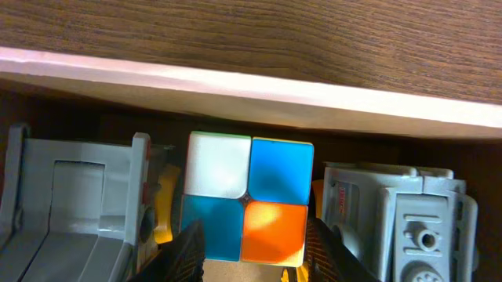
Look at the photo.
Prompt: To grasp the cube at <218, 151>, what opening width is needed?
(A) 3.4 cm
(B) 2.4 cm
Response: (B)

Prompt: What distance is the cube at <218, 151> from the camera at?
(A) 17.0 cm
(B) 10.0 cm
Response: (B)

